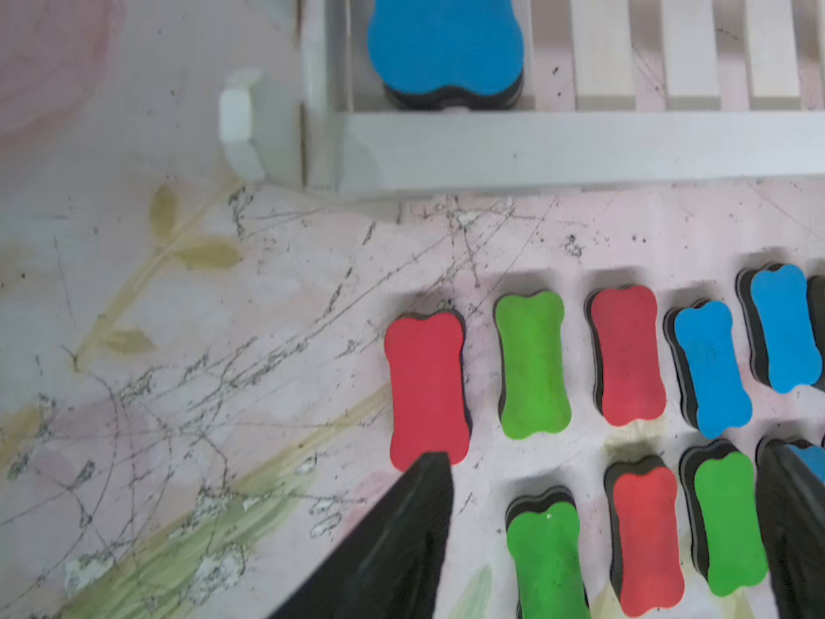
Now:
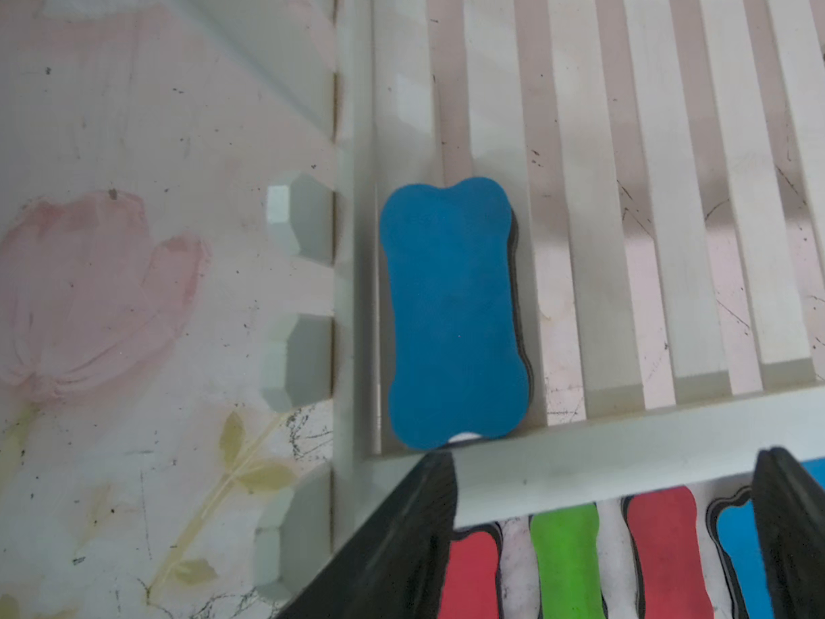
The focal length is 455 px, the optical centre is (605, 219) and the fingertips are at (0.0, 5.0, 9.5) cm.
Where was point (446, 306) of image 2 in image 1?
out of view
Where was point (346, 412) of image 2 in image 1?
[316, 43]
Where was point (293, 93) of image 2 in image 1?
out of view
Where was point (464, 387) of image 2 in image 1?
[453, 39]
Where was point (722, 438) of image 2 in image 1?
[713, 144]
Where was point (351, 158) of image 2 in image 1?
out of view
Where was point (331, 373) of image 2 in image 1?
out of view
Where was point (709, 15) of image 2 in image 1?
out of view
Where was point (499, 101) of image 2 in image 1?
out of view
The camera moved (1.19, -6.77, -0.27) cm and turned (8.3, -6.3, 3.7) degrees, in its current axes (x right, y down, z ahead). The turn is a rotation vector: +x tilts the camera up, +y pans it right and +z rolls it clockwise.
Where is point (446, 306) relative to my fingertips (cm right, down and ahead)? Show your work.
Match in image 1: out of view, so can't triangulate
Depth by eye ≈ 13.1 cm
Right of the camera = (x − centre x) × depth ÷ focal length = (446 − 605) × 13.1 ÷ 455 = -4.6 cm
Down from the camera = (y − centre y) × depth ÷ focal length = (306 − 219) × 13.1 ÷ 455 = 2.5 cm
From the fingertips = (right, down, depth) − fingertips = (-4.6, 2.5, 13.1) − (0.0, 5.0, 9.5) = (-4.6, -2.5, 3.6) cm
Would the fingertips close on that exact spot? no
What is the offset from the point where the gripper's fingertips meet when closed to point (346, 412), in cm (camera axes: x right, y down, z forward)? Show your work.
Match in image 1: (316, 43)
Lens distortion: small, but non-square pixels can throw off triangulation
Depth by eye ≈ 12.4 cm
Right of the camera ≈ -7.1 cm
Down from the camera ≈ 4.9 cm
From the fingertips = (right, down, depth) − fingertips = (-7.1, 4.9, 12.4) − (0.0, 5.0, 9.5) = (-7.1, -0.1, 2.9) cm
Would the fingertips close on that exact spot? no
